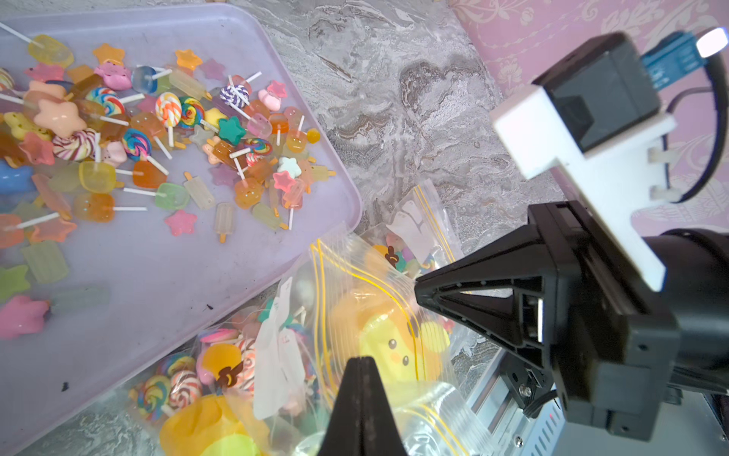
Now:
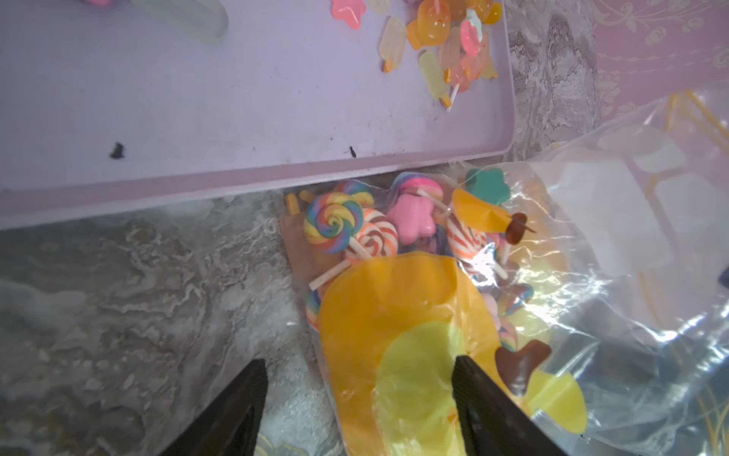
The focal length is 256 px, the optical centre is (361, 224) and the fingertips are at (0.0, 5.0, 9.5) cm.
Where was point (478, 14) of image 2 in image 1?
[291, 153]
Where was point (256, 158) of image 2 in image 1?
[142, 348]
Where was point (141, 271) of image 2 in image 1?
[91, 438]
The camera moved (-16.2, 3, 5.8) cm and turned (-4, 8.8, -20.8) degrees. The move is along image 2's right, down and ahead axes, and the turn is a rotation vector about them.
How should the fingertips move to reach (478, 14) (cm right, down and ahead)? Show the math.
Match in image 1: (291, 153)
Lens distortion: small
Corrected for the turn = (291, 153) rotated by (4, -8.8, 20.8) degrees = (281, 100)
Shift in x = 281 - 478 = -197 px
Pixels from centre = 281 - 361 = -80 px
Depth = (focal length * move right - pixels from centre * move ahead) / shift = (256 * (-16.2) - (-80) * 5.8) / (-197) = (-4147.2 - (-464)) / (-197) = -3683.2 / (-197) = 18.7 cm
Right of the camera: about 8.6 cm
Down from the camera: about -14.4 cm
From the fingertips = (right, down, depth) - fingertips = (8.6, -14.4, 18.7) - (0.0, 5.0, 9.5) = (8.6, -19.4, 9.2) cm
Between the fingers? no
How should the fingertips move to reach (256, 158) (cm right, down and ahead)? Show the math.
Match in image 1: (142, 348)
Lens distortion: small
Corrected for the turn = (142, 348) rotated by (4, -8.8, 20.8) degrees = (36, 241)
Shift in x = 36 - 256 = -220 px
Pixels from centre = 36 - 361 = -325 px
Depth = (focal length * move right - pixels from centre * move ahead) / shift = (256 * (-16.2) - (-325) * 5.8) / (-220) = (-4147.2 - (-1885)) / (-220) = -2262.2 / (-220) = 10.3 cm
Right of the camera: about -4.2 cm
Down from the camera: about -2.5 cm
From the fingertips = (right, down, depth) - fingertips = (-4.2, -2.5, 10.3) - (0.0, 5.0, 9.5) = (-4.2, -7.5, 0.8) cm
Between the fingers? no
